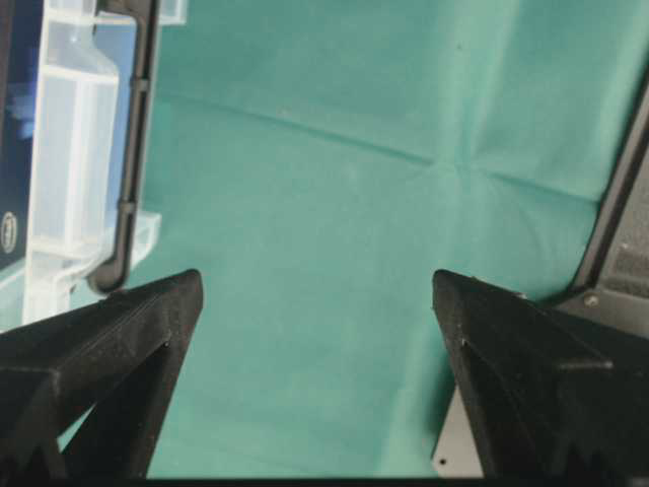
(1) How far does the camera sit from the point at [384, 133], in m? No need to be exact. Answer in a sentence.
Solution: In this image, the depth of the point at [384, 133] is roughly 0.40 meters.
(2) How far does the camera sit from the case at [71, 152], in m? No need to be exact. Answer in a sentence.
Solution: In this image, the depth of the case at [71, 152] is roughly 0.25 meters.
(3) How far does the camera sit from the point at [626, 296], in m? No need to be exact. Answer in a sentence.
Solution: In this image, the depth of the point at [626, 296] is roughly 0.40 meters.
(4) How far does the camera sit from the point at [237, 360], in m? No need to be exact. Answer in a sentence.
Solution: In this image, the depth of the point at [237, 360] is roughly 0.45 meters.
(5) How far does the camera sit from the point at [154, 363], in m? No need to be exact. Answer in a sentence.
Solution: In this image, the depth of the point at [154, 363] is roughly 0.13 meters.
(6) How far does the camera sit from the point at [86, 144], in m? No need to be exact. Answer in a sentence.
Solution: In this image, the depth of the point at [86, 144] is roughly 0.25 meters.
